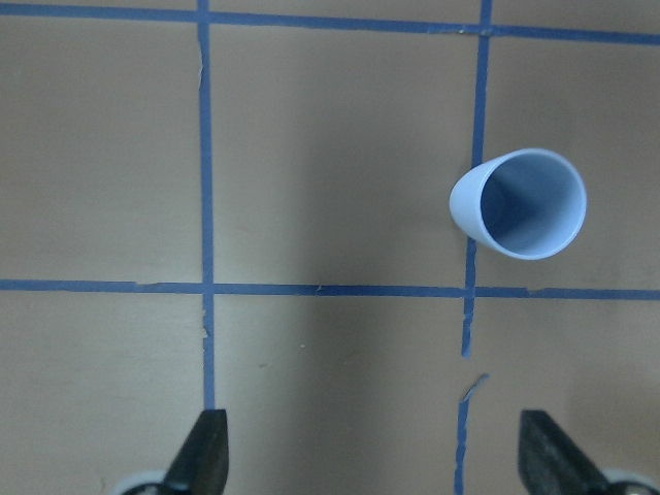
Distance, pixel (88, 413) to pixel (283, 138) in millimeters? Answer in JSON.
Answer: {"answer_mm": 333}
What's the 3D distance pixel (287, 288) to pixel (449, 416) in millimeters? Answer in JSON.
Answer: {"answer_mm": 212}
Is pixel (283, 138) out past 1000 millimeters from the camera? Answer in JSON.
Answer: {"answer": false}
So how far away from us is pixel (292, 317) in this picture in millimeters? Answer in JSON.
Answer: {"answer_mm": 469}
